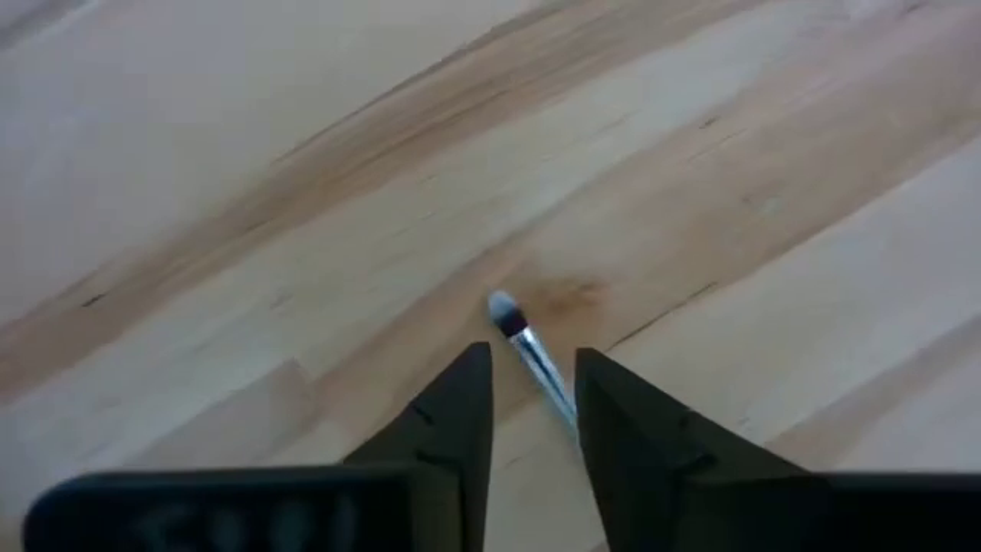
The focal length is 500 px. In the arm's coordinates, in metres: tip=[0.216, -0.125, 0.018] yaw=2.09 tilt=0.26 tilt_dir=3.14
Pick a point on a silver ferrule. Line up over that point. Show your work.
Silver ferrule: pixel (526, 342)
Spot straight below the gripper: (523, 343)
Gap right in the picture: about 0.001 m
Gap up in the picture: about 0.000 m
Picture right, in the arm's axes = (cos(yaw), sin(yaw)) = (cos(2.09), sin(2.09)) = (-0.496, 0.868)
Picture up, in the arm's axes = (-sin(yaw), cos(yaw)) = (-0.868, -0.496)
Move = gap right * picture right + gap up * picture up = 0.001 * (-0.496, 0.868) + 0.000 * (-0.868, -0.496) = (0.000, 0.001) m
Target = tip + move = (0.216, -0.125) + (0.000, 0.001) = (0.216, -0.124) m
Distance to move = sqrt(0.000^2 + 0.001^2) = 0.001 m
Already lined up (within 0.02 m)? 0.001 < 0.02, so yes
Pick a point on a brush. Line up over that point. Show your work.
Brush: pixel (506, 313)
Spot straight below the gripper: (523, 343)
Gap right in the picture: about -0.004 m
Gap up in the picture: about 0.008 m
Picture right, in the arm's axes = (cos(yaw), sin(yaw)) = (cos(2.09), sin(2.09)) = (-0.496, 0.868)
Picture up, in the arm's axes = (-sin(yaw), cos(yaw)) = (-0.868, -0.496)
Move = gap right * picture right + gap up * picture up = -0.004 * (-0.496, 0.868) + 0.008 * (-0.868, -0.496) = (-0.005, -0.007) m
Target = tip + move = (0.216, -0.125) + (-0.005, -0.007) = (0.211, -0.132) m
Distance to move = sqrt((-0.005)^2 + (-0.007)^2) = 0.009 m
Already lined up (within 0.02 m)? 0.009 < 0.02, so yes
